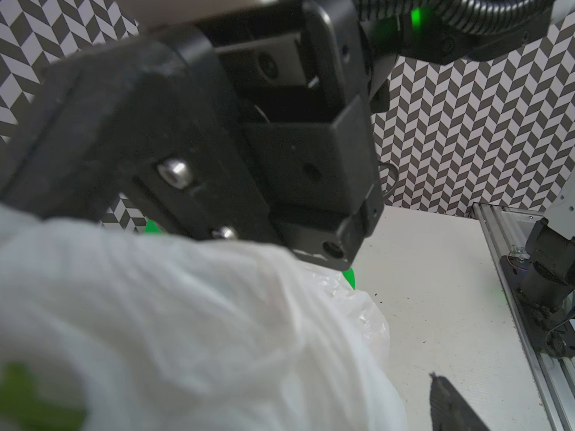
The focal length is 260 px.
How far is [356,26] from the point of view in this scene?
0.062 meters

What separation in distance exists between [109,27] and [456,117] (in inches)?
25.36

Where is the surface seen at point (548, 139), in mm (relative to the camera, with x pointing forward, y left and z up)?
(463, -542, 154)

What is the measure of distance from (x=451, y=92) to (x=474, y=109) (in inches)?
2.29

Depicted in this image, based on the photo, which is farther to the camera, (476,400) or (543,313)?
(543,313)

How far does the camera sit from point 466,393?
0.273 meters

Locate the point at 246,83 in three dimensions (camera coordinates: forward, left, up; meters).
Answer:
(0.076, 0.010, 0.032)

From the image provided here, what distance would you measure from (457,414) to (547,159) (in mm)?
684

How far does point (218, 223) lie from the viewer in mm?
85

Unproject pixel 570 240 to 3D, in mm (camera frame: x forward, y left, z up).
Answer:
(260, -347, -26)

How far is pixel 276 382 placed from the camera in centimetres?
6.3

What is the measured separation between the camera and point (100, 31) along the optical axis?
19.74 inches

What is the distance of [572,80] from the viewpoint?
41.1 cm

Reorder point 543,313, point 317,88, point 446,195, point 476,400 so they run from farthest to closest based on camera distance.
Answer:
point 446,195 → point 543,313 → point 476,400 → point 317,88

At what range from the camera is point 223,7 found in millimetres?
73

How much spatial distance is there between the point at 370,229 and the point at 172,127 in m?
0.061

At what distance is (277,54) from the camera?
65mm

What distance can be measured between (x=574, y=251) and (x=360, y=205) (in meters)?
0.374

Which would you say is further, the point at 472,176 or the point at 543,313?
the point at 472,176

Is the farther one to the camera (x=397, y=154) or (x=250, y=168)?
(x=397, y=154)

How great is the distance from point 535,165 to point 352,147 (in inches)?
26.88

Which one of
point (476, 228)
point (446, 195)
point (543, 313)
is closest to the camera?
point (543, 313)

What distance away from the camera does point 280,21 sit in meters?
0.064
